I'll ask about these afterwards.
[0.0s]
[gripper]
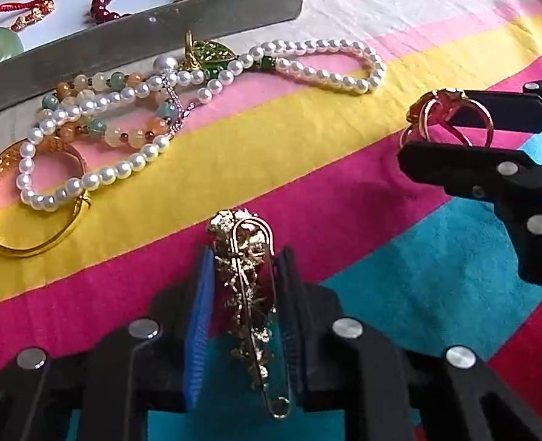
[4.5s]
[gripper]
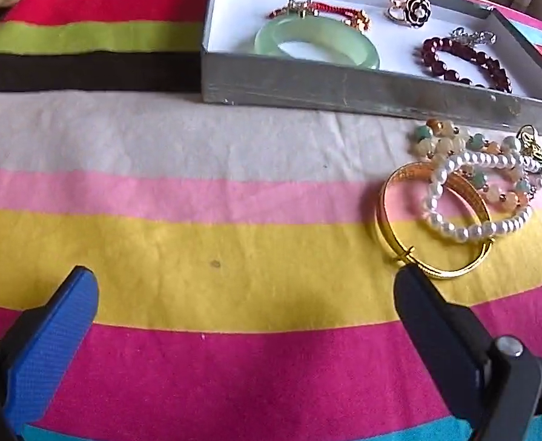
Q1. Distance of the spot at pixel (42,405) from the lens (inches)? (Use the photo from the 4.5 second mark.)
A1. 2.8

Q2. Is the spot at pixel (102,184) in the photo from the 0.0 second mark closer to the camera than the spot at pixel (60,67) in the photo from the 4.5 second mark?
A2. Yes.

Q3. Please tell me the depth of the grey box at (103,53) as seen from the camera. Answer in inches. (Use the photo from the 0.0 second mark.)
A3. 6.8

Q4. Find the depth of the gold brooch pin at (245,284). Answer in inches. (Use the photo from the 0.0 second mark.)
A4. 4.8

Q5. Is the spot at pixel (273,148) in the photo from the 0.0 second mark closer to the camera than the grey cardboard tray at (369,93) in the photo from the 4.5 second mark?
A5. Yes.

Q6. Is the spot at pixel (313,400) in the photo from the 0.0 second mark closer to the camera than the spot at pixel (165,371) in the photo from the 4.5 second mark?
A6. Yes.

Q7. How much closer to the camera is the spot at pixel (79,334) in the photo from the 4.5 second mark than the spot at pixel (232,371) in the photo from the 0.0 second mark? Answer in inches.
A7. 0.8

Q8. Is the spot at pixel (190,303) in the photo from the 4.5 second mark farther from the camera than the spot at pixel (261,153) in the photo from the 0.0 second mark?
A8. No.

